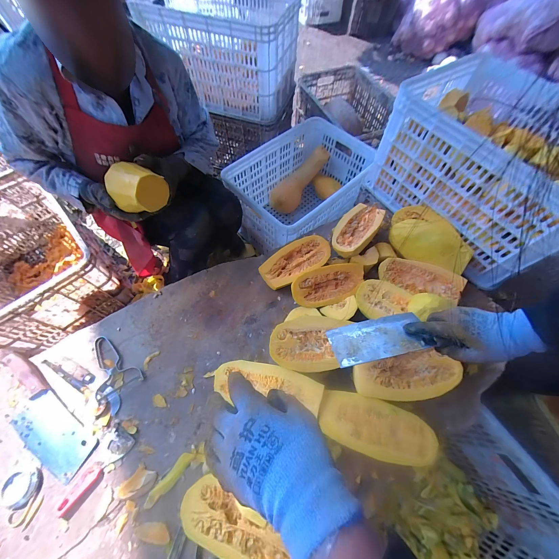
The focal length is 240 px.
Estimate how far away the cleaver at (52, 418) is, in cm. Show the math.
Edge pixels: (0, 350), (88, 457)
True size ≈ 28.1 cm
Apparent size = √((88 - 0)² + (457 - 350)²) = 139 px
Distance = focal length × true size / apparent size = 240 × 28.1 / 139 = 48.5 cm
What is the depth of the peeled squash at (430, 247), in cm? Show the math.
Edge pixels: (389, 230), (472, 255)
True size ≈ 23.4 cm
Apparent size = √((472 - 389)² + (255 - 230)²) = 87 px
Distance = focal length × true size / apparent size = 240 × 23.4 / 87 = 64.6 cm
